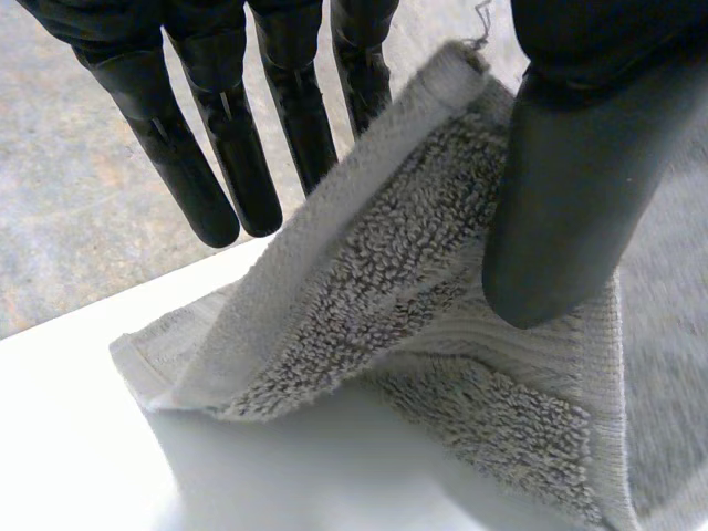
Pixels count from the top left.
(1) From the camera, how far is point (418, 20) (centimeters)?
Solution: 70.8cm
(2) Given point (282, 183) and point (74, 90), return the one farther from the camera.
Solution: point (282, 183)
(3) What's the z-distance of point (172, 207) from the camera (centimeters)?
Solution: 59.2cm
